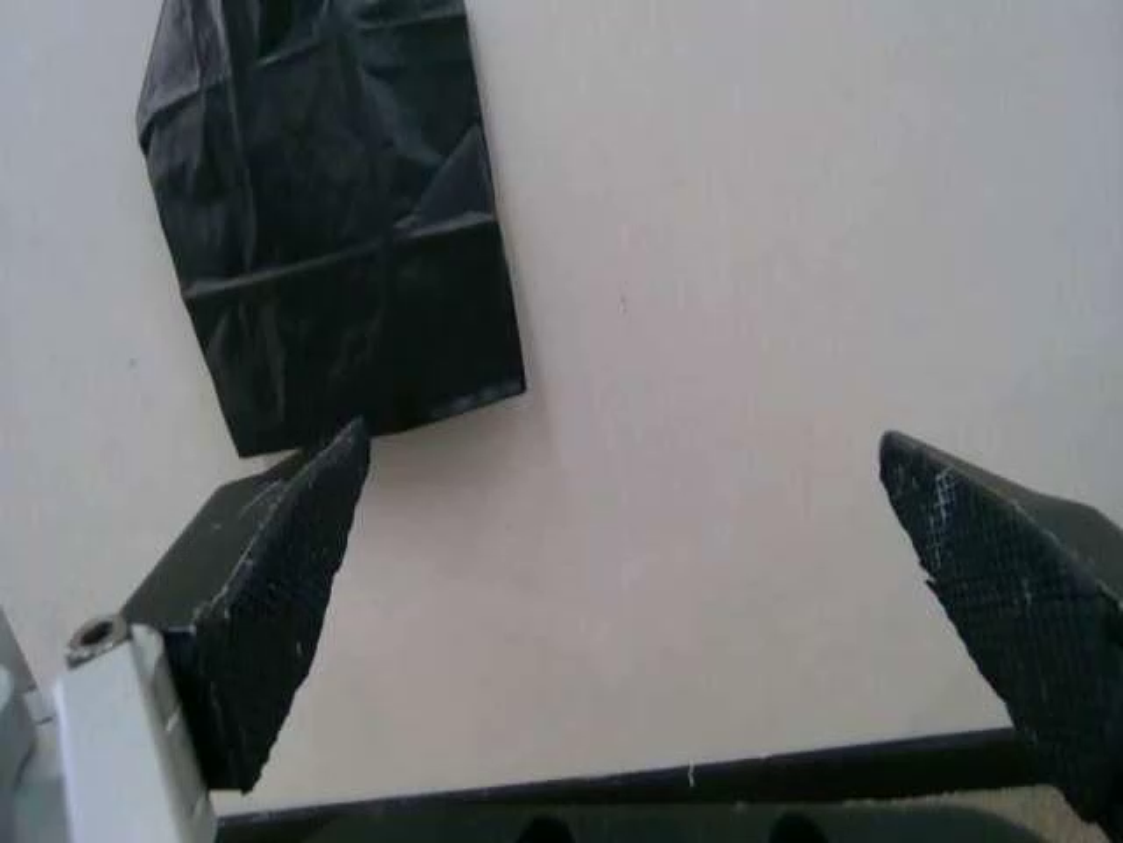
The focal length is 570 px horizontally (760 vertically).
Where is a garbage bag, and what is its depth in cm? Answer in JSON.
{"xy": [309, 130], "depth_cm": 45.9}
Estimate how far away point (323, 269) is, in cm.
48.1
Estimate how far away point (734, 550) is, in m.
0.556
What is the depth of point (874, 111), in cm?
44.3
